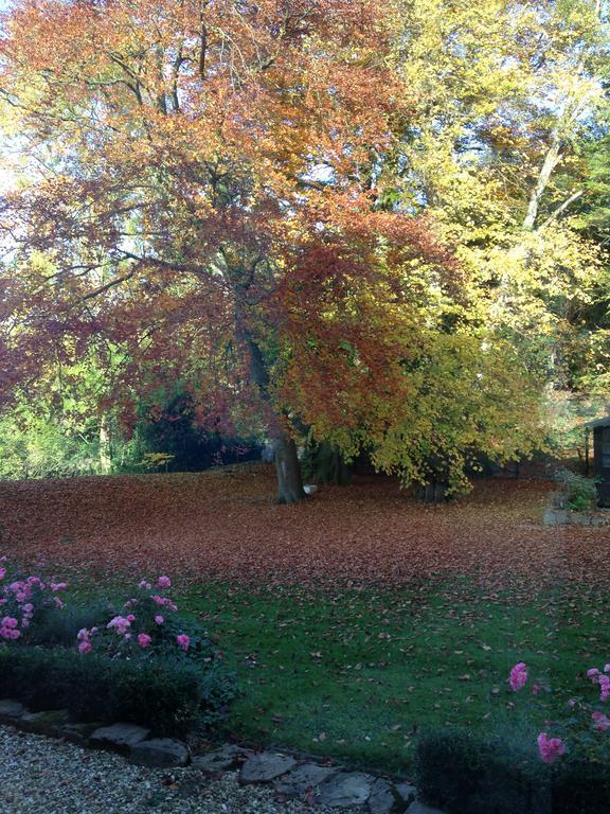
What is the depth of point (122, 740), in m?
4.461
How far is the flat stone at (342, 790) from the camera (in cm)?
385.5
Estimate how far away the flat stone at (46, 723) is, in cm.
476.2
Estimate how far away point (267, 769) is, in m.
4.129
